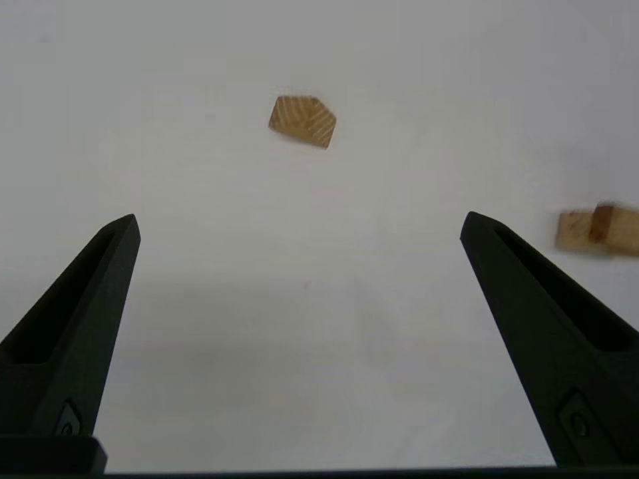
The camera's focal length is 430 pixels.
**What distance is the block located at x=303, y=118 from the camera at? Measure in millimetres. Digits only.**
312

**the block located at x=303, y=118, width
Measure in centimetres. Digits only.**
3.1

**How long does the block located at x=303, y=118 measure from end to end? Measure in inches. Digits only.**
1.8

